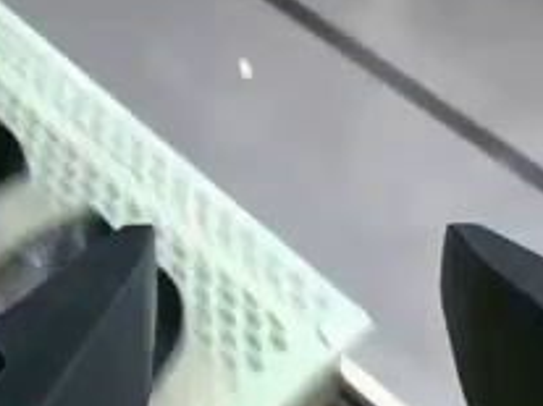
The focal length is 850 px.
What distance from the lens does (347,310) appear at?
0.409m

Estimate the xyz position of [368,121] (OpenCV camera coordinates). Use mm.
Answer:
(227, -196, 2017)

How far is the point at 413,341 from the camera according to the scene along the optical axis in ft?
5.433

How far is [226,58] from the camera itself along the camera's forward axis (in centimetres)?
205.8

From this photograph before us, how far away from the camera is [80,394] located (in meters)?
0.072

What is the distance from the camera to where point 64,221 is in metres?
0.376

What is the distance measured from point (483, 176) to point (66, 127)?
164.9 cm

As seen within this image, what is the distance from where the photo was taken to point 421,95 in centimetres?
212.1

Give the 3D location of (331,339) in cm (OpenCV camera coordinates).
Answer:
(2.7, 6.0, 39.6)

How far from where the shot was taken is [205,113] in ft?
6.312

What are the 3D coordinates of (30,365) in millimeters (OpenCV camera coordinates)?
(-20, 13, 70)

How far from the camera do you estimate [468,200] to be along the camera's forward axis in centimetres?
192.2

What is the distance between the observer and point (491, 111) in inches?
84.42
